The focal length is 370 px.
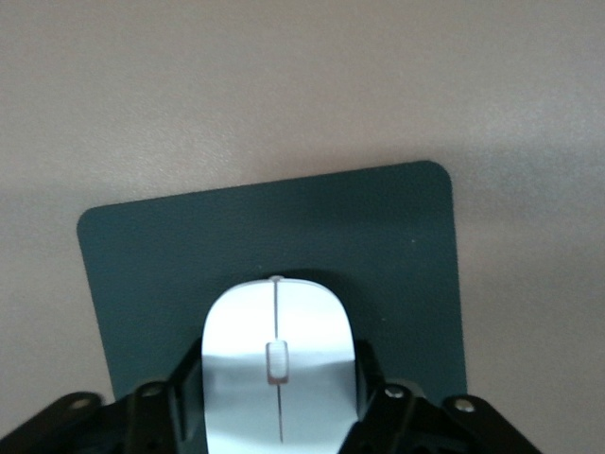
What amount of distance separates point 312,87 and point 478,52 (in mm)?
67

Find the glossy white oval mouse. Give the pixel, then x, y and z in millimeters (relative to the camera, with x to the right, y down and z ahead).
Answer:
(276,364), at (-11, 49, 134)

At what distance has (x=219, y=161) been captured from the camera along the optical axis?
0.506 feet

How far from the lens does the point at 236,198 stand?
0.510ft

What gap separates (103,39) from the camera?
0.488ft

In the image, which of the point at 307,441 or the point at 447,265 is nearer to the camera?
the point at 307,441

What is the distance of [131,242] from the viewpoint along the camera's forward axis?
0.160 meters

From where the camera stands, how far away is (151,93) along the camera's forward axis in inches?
5.95

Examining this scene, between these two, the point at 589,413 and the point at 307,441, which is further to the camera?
the point at 589,413

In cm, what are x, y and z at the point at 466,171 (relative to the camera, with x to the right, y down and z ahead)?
(6.7, -2.5, 15.1)

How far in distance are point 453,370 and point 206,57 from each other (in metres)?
0.172

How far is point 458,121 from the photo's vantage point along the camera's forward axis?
14.9 centimetres

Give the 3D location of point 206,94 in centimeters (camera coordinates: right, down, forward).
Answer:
(-4.1, -5.6, 15.0)

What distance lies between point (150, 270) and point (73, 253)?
3.6cm

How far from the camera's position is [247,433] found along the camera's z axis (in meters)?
0.136

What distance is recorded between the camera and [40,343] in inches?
6.66

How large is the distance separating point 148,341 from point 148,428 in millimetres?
83
